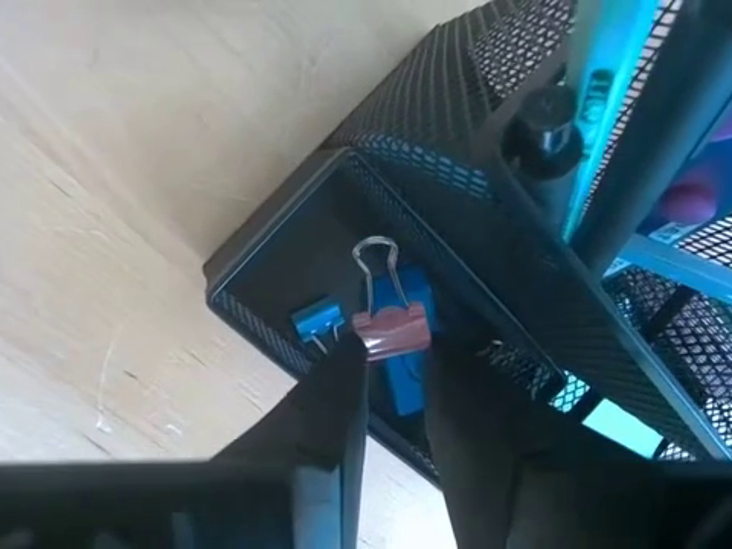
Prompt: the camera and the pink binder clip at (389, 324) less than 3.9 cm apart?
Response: no

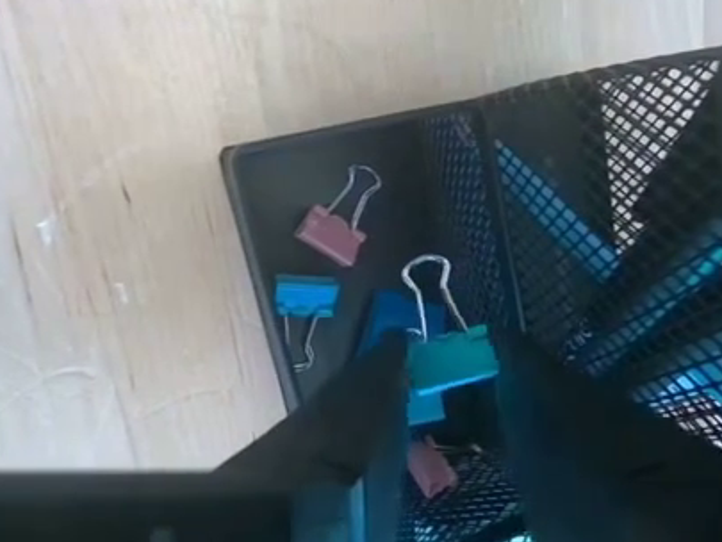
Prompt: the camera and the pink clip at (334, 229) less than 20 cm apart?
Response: yes

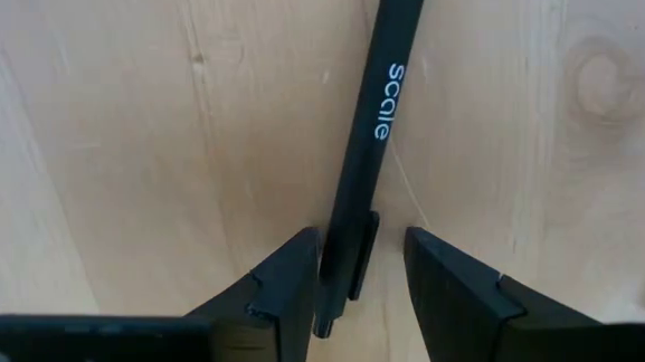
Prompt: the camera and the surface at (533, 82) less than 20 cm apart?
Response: yes

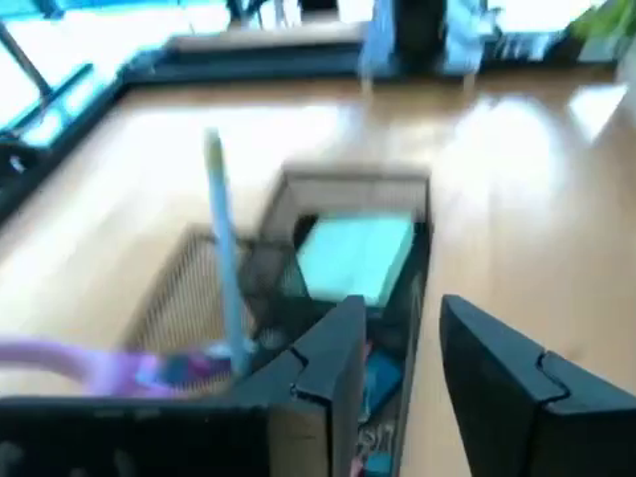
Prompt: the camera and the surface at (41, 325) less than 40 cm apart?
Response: yes

